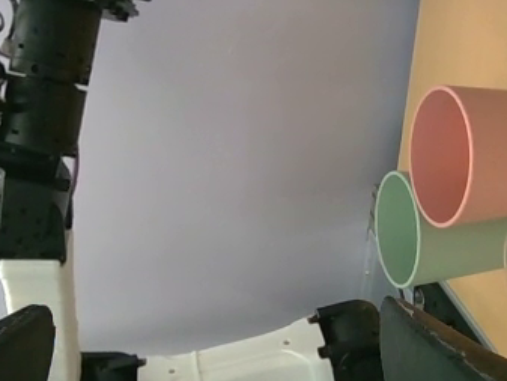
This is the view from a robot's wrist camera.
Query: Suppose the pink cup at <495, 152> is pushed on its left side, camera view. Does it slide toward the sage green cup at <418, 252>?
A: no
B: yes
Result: A
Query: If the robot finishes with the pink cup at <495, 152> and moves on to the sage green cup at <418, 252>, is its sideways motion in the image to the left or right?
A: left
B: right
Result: A
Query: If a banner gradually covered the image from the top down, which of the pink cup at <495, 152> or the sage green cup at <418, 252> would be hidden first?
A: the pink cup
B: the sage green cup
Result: A
